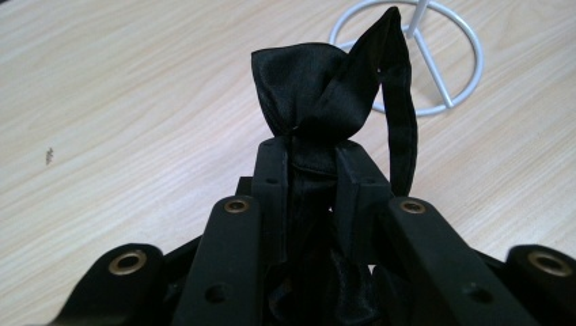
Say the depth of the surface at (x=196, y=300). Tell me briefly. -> Approximately 49mm.
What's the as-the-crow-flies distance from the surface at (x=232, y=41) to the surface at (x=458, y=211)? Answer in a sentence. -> I get 250mm.
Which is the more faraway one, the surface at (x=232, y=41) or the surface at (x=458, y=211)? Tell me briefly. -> Looks like the surface at (x=232, y=41).
